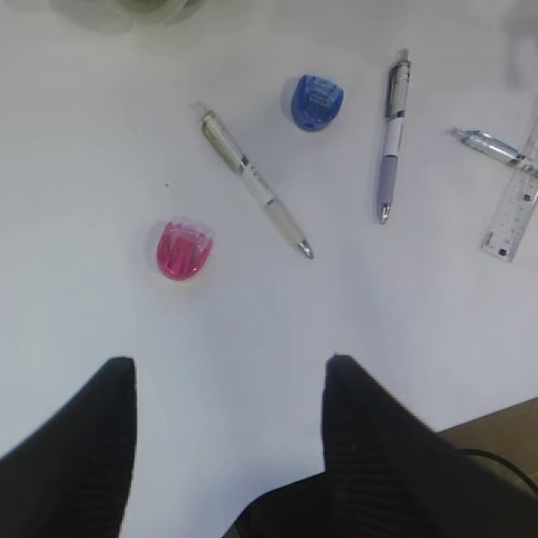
Input: Looking at the pink sharpener, how wide is it?
Output: 0.040 m.
Input: From where this photo was taken, how far away is the pink sharpener?
Output: 0.402 m.
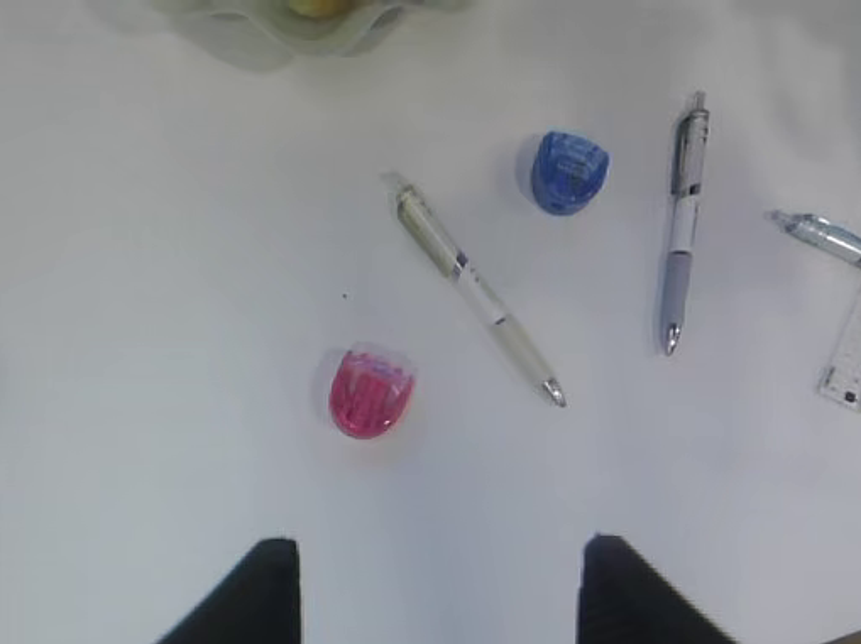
Input: From where this photo was taken, how far away is the pink sharpener?
Output: 0.400 m.
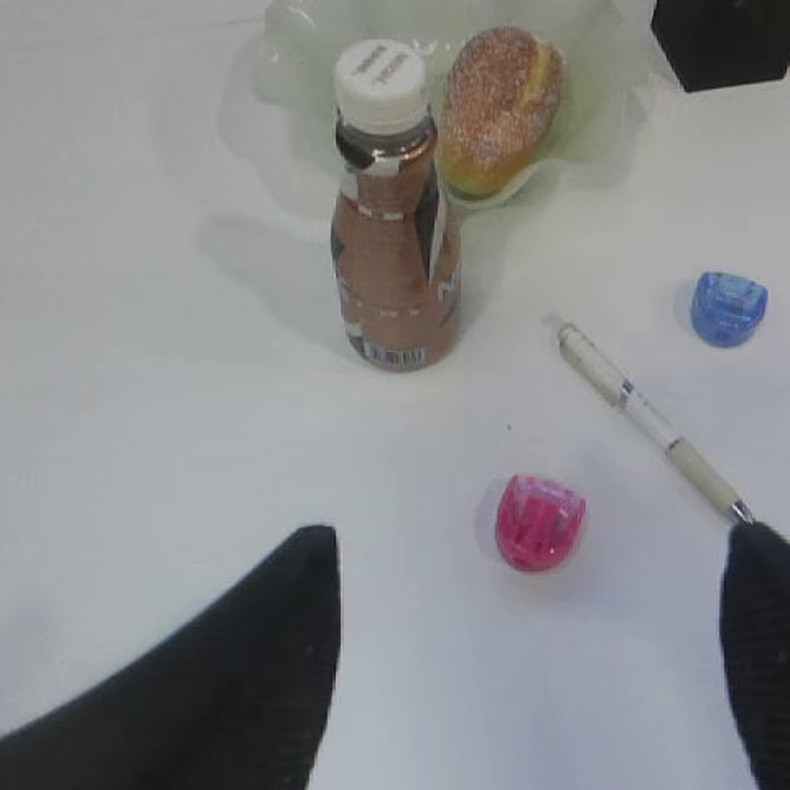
Input: From where this photo was taken, how far away is the pink sharpener?
Output: 0.354 m.
